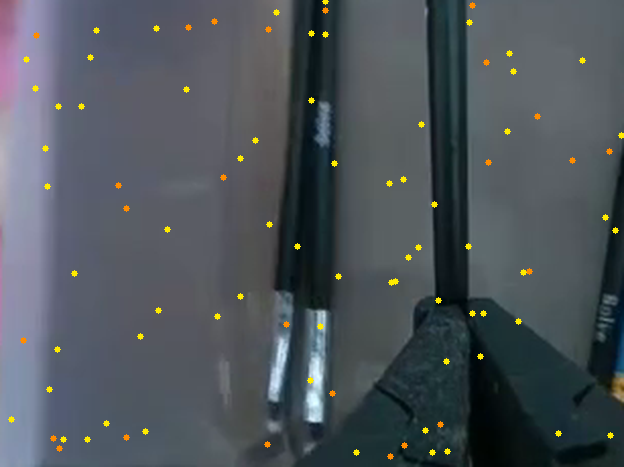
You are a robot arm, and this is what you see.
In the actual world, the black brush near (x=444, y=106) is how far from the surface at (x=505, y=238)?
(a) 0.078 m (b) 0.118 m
a
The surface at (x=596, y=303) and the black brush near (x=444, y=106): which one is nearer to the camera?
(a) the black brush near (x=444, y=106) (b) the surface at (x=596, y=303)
a
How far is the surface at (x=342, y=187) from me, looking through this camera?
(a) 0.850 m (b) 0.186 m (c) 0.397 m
b
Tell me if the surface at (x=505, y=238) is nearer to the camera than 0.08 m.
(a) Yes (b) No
b
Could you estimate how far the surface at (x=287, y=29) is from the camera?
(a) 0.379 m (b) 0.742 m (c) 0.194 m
c
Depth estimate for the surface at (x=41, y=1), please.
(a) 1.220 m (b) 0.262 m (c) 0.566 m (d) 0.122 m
d
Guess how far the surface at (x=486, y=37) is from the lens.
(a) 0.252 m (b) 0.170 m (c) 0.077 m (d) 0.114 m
b
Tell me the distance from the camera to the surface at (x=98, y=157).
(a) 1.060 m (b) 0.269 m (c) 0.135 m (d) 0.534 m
c
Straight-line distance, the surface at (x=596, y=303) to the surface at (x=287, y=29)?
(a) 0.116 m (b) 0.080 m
a
